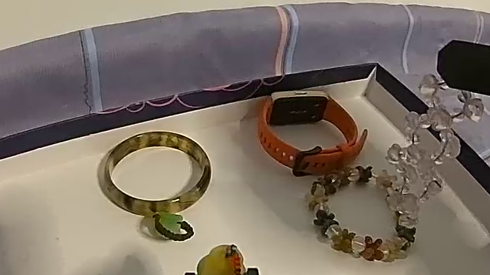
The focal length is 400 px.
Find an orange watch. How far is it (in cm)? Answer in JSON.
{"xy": [301, 107], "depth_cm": 27.0}
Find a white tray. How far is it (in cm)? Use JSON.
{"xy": [75, 272], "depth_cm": 19.0}
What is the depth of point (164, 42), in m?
0.30
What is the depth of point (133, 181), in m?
0.23
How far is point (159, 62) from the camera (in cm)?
30.1
